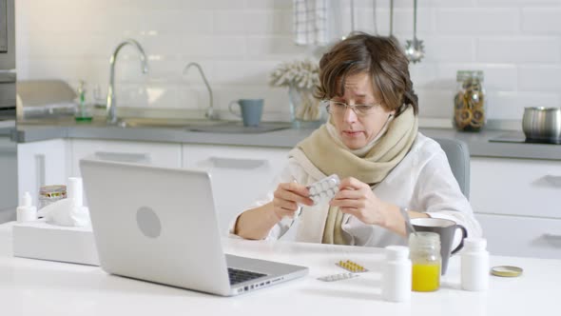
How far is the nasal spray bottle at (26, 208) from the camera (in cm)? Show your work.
Edges: (26, 191), (26, 222)
Real size ~ 7.5 cm
Apparent size = 222 - 191 = 31 px
Focal length ~ 910 px
Distance = focal length * real size / apparent size = 910 * 7.5 / 31 = 220.2 cm
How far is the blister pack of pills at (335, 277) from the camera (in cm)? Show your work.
Edges: (319, 280), (358, 273)
Real size ~ 8.2 cm
Apparent size = sqrt((358 - 319)**2 + (280 - 273)**2) = 40 px
Distance = focal length * real size / apparent size = 910 * 8.2 / 40 = 186.5 cm
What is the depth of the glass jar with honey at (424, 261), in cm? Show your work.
Edges: (423, 231), (427, 292)
Real size ~ 11.7 cm
Apparent size = sqrt((427 - 423)**2 + (292 - 231)**2) = 61 px
Distance = focal length * real size / apparent size = 910 * 11.7 / 61 = 174.5 cm
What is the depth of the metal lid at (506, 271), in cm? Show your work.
Edges: (490, 271), (523, 271)
Real size ~ 7.0 cm
Apparent size = 523 - 490 = 33 px
Distance = focal length * real size / apparent size = 910 * 7.0 / 33 = 193.0 cm
